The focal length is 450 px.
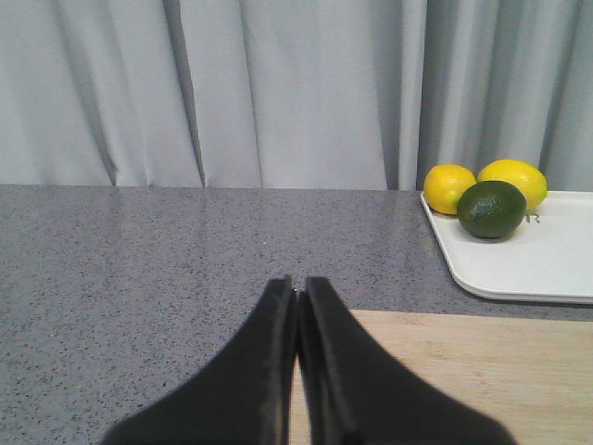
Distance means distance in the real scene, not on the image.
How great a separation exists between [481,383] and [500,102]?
48.4 cm

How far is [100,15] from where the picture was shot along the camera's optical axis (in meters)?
0.61

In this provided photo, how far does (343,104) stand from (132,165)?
13.07 inches

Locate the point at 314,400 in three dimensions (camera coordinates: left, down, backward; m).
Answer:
(-0.004, 0.041, -0.093)

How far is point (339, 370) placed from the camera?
7.5 centimetres

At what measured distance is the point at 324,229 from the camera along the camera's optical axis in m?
0.57

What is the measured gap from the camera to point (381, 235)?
55.1 cm

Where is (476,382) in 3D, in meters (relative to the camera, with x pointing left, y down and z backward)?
(-0.120, 0.121, -0.307)

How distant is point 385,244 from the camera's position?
528 millimetres

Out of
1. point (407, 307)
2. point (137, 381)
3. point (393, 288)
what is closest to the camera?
point (137, 381)

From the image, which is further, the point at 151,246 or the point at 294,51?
the point at 294,51

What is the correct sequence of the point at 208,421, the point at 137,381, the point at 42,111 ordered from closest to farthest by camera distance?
the point at 208,421, the point at 137,381, the point at 42,111

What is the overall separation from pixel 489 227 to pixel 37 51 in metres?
0.63

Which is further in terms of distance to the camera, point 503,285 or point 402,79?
point 402,79

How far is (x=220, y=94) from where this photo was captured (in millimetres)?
644

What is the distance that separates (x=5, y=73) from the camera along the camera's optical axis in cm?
64.8

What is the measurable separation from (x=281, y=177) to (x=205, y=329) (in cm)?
35.0

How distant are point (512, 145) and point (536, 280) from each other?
287mm

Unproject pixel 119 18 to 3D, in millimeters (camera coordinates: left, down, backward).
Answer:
(234, -243, -605)

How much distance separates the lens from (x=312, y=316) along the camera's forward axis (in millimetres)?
101

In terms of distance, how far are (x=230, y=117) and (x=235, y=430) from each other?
62.5 centimetres

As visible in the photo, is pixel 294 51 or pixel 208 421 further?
pixel 294 51

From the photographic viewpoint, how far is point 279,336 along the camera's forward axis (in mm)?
87
